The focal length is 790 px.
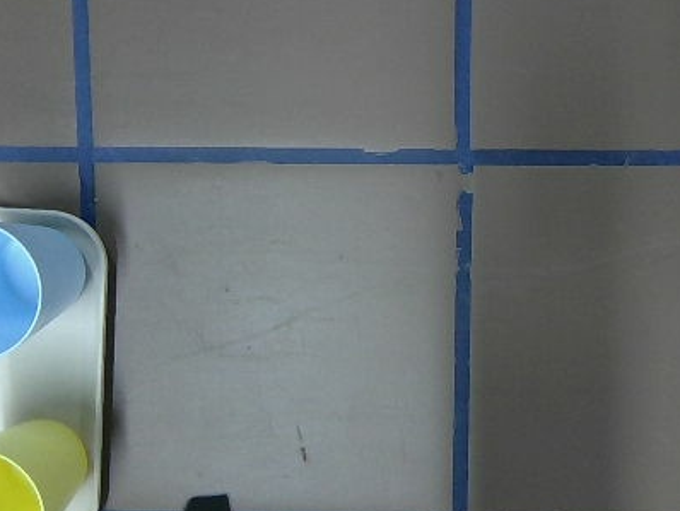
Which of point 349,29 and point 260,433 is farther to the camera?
point 260,433

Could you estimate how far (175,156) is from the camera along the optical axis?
20.11 inches

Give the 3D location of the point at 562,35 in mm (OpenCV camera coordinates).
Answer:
(138, -137, 477)

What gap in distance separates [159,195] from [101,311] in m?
0.082

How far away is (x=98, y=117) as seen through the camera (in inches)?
20.15

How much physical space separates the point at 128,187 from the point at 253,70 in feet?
0.357

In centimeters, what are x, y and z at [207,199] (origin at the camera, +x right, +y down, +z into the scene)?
(-8.4, -3.6, 51.2)

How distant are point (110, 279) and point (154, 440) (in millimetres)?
110

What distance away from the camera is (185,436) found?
0.535m

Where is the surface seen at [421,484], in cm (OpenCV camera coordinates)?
(5.3, 15.0, 52.4)

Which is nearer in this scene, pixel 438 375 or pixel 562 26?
pixel 562 26

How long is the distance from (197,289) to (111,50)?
160mm

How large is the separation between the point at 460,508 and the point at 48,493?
251 millimetres

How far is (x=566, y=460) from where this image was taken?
51.3cm

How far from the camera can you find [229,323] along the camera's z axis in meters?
0.522

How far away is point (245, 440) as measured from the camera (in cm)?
53.1

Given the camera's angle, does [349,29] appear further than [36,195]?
No

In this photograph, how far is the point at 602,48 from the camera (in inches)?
18.75

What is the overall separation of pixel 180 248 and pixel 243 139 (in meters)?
0.081

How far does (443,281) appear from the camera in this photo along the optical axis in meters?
0.505

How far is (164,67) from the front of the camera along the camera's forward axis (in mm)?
504
